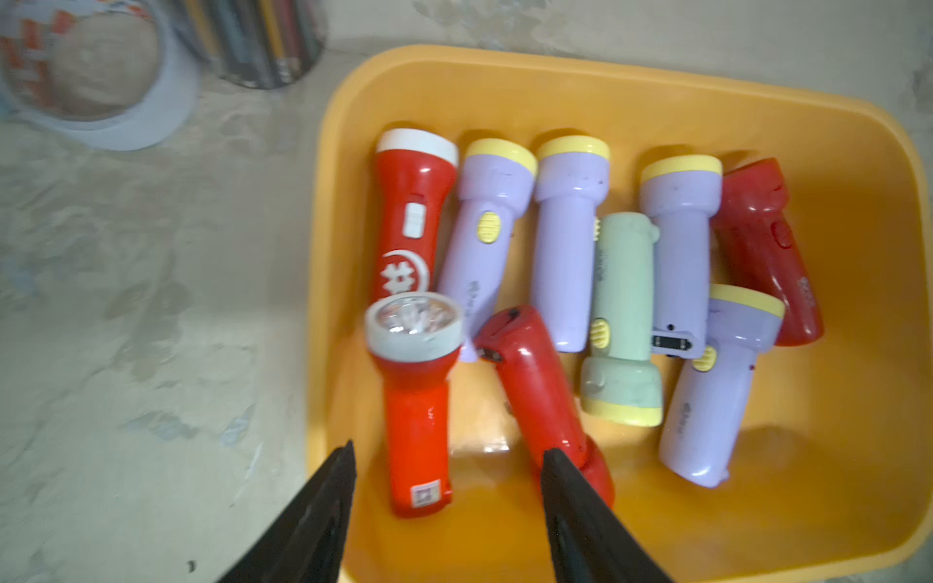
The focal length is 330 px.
(1) If you counted objects on each side of the photo's vertical midline, which side's count, left or right, would leave out the red flashlight seen at <753, 229>?
Solution: left
(2) If the arm picks up the red flashlight seen at <753, 229> and sets it down on the lavender flashlight seen at <571, 189>, is its sideways motion in the image leftward?
Solution: yes
(3) If you crop this photo from the bottom edge upward, is the pale green flashlight seen at <620, 379> the last of the two to be cut away, compared with the lavender flashlight seen at <571, 189>?
Solution: no
(4) Turned upside down, would this picture show the pale green flashlight seen at <620, 379> on the gripper's right?
Solution: no
(5) Suppose the shallow yellow-orange plastic tray seen at <821, 505> moved straight down the image without any sideways drift. Would it end up in the right half of the frame?
Solution: yes
(6) Splitting the image down the middle, would the right piece hold less or more of the pale green flashlight seen at <620, 379> than the left piece?
Solution: more
